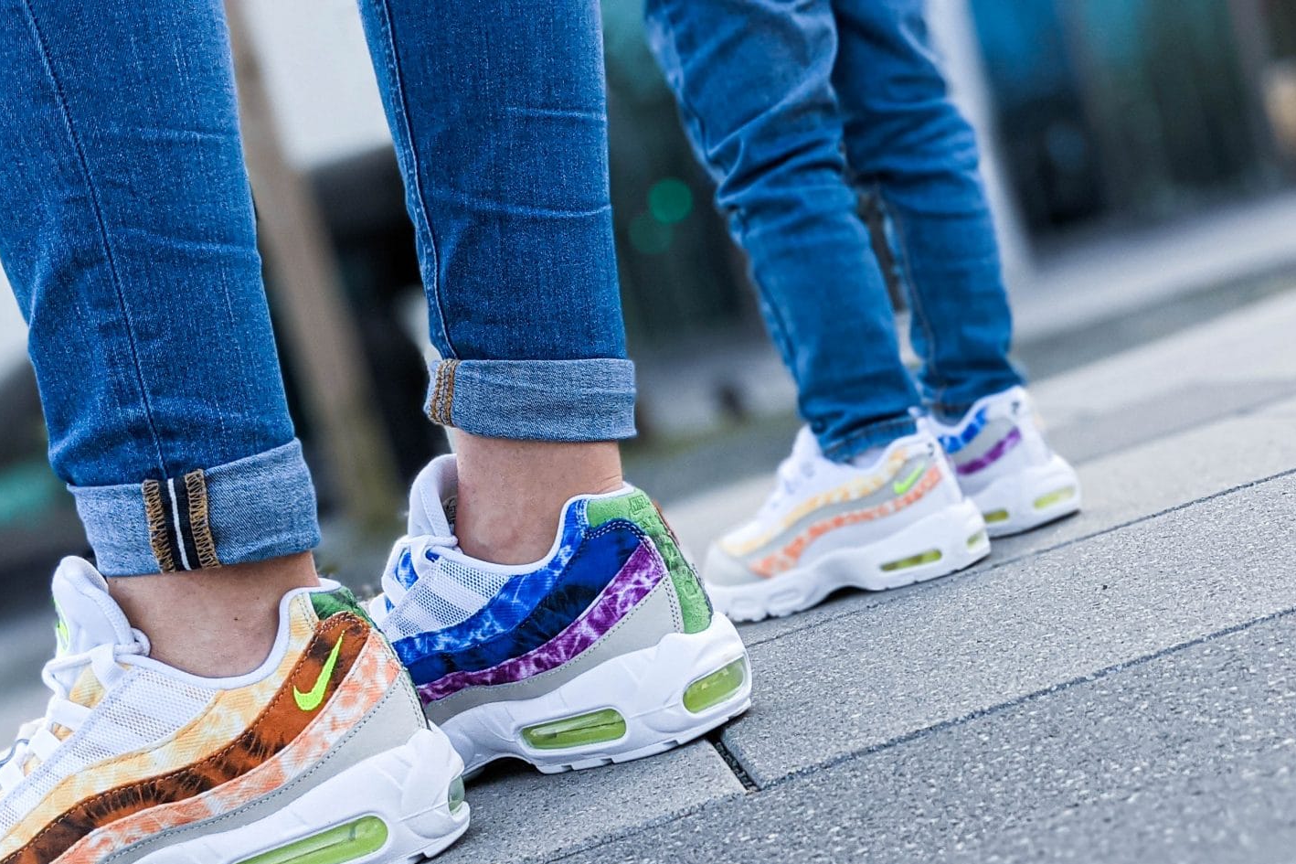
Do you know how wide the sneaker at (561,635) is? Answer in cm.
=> 12.5cm
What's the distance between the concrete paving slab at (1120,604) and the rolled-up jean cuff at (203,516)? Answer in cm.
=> 42.8cm
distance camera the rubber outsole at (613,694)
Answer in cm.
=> 93.4cm
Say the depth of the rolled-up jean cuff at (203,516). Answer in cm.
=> 81.2cm
